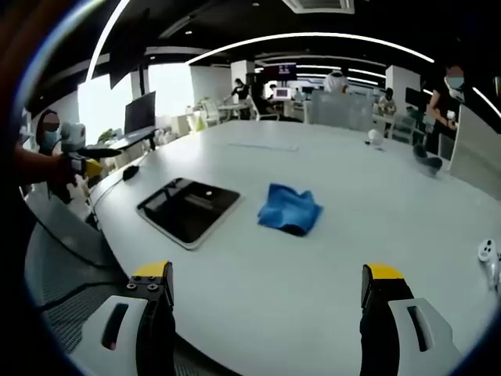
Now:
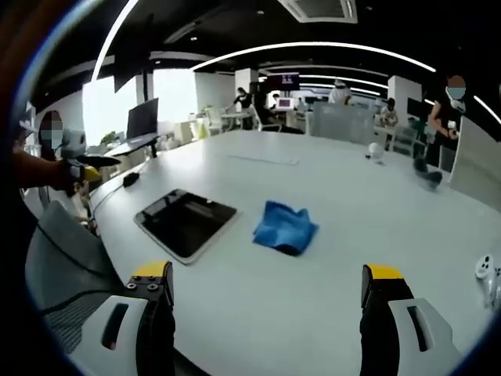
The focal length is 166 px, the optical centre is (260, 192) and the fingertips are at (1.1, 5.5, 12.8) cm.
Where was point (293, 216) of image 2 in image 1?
[297, 197]
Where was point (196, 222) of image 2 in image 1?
[196, 214]
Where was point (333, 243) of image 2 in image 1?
[337, 223]
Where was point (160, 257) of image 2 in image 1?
[163, 250]
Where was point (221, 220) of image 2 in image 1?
[223, 209]
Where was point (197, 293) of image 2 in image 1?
[202, 278]
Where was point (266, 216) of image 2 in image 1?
[270, 198]
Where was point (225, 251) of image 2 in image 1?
[229, 236]
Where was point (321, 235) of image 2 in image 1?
[326, 216]
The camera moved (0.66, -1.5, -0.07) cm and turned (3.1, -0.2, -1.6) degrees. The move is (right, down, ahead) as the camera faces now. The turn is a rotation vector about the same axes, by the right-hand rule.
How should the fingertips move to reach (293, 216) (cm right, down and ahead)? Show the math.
Match in image 1: (297, 197)
Lens distortion: small
Without the rotation = (297, 197) rotated by (-3.1, 0.2, 1.6) degrees = (297, 207)
Parallax in y = 207 − 216 = -9 px, too small to triangulate
Depth ≈ 29.8 cm
Right of the camera ≈ 6.1 cm
Down from the camera ≈ 4.4 cm
Offset = (right, down, depth) − fingertips = (6.1, 4.4, 29.8) − (1.1, 5.5, 12.8) = (5.0, -1.1, 17.0) cm
Between the fingers? no
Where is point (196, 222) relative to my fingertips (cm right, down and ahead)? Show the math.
Match in image 1: (196, 214)
Lens distortion: small
Without the rotation = (196, 214) rotated by (-3.1, 0.2, 1.6) degrees = (195, 221)
Parallax in x = 195 − 196 = -1 px, too small to triangulate
Depth ≈ 31.2 cm
Right of the camera ≈ -13.0 cm
Down from the camera ≈ 6.0 cm
Offset = (right, down, depth) − fingertips = (-13.0, 6.0, 31.2) − (1.1, 5.5, 12.8) = (-14.1, 0.5, 18.4) cm
Between the fingers? no
